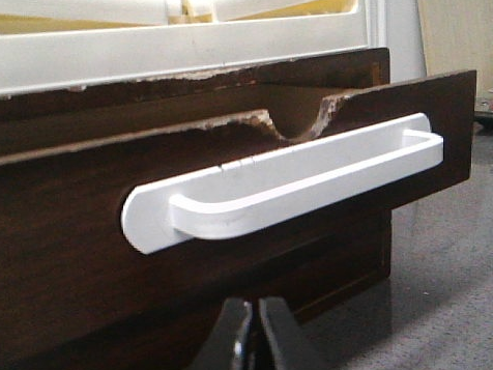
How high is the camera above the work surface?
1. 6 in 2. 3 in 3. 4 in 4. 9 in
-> 4. 9 in
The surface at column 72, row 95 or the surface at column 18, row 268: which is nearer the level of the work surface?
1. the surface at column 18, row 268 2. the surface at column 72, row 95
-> 1. the surface at column 18, row 268
